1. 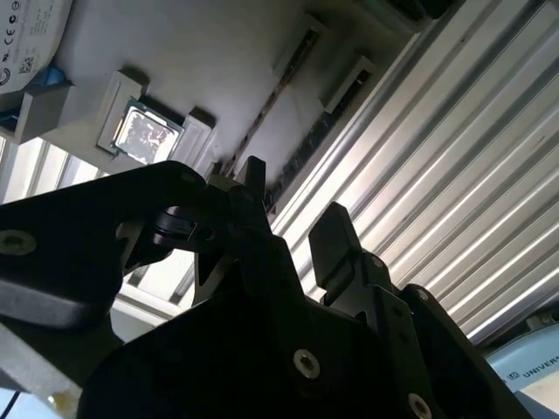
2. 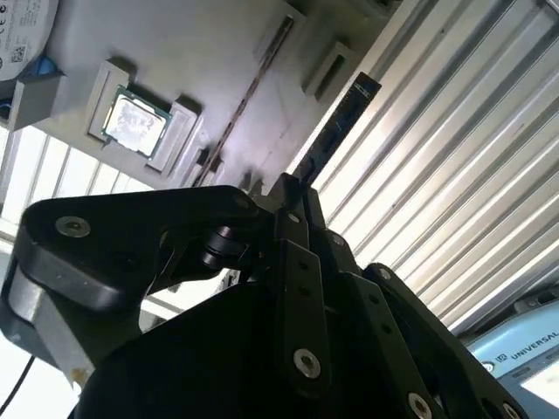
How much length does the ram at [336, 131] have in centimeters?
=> 5 centimetres
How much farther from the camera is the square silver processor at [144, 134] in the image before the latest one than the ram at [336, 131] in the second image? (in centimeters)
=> 8 centimetres
